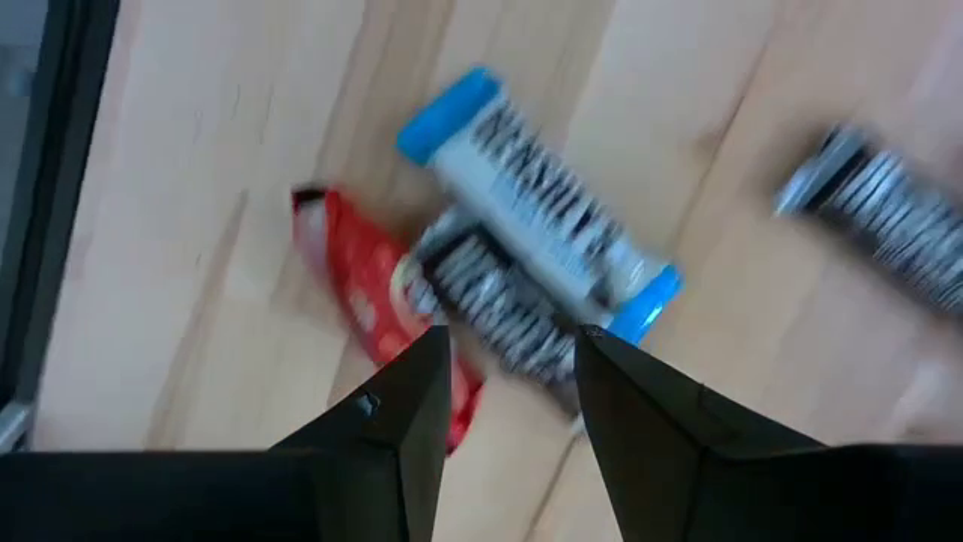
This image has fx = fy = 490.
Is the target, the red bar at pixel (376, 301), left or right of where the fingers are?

left

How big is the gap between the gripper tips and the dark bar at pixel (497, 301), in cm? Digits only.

3.1

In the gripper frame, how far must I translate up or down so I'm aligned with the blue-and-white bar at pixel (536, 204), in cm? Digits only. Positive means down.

-2.5

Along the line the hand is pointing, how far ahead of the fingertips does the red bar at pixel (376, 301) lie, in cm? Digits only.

2.6

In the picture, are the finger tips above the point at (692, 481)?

yes

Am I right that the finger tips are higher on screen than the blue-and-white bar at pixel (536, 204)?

no

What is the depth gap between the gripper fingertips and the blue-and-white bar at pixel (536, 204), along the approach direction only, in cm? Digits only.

3.6

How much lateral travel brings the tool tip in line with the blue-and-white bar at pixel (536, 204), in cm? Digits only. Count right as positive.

0.5

